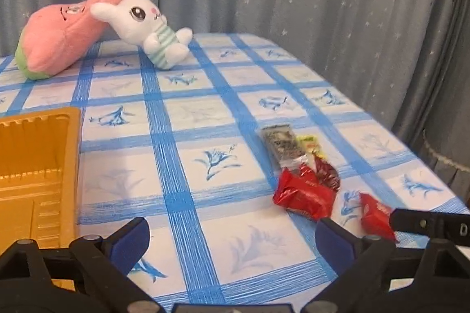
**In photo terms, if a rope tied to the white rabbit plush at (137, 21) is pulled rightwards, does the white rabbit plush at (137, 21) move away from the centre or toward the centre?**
toward the centre

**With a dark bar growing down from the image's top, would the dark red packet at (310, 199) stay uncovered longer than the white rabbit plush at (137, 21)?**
yes

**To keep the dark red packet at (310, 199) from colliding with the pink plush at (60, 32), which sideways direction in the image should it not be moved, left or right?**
left

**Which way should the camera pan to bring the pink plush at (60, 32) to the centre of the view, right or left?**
left

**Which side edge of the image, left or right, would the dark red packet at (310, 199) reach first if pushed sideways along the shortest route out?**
right

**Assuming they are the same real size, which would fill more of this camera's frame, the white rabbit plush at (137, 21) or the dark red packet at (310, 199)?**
the dark red packet

